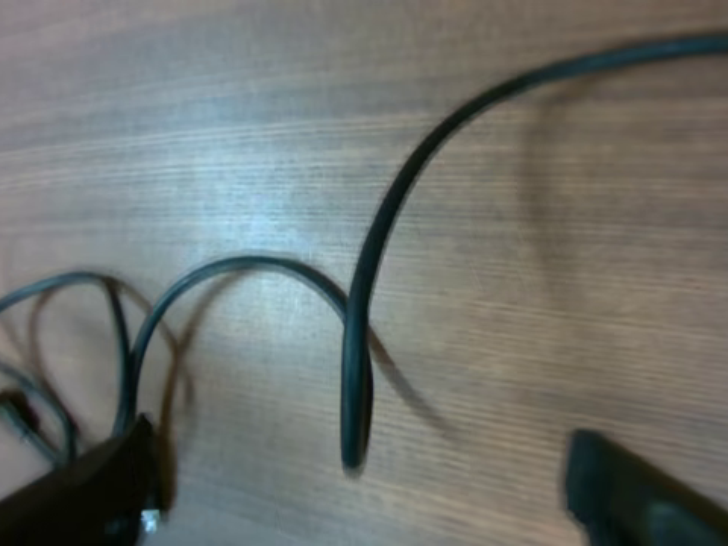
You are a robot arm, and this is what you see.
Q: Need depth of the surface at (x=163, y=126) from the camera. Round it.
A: roughly 0.23 metres
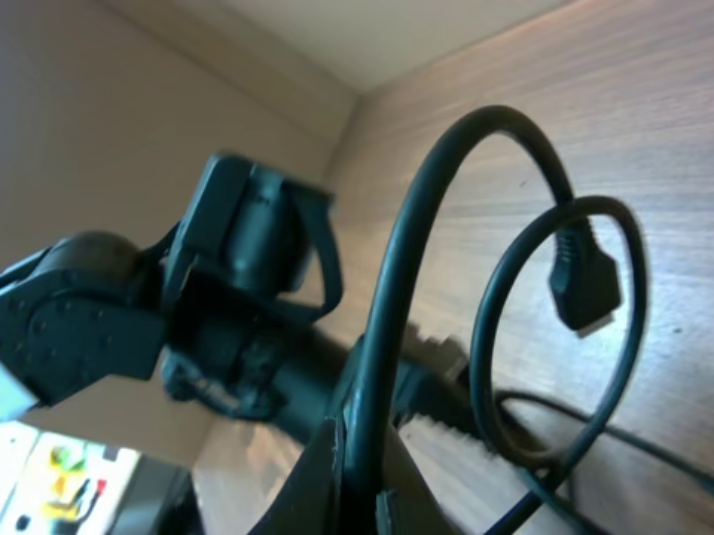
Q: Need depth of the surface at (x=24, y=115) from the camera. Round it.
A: roughly 0.75 metres
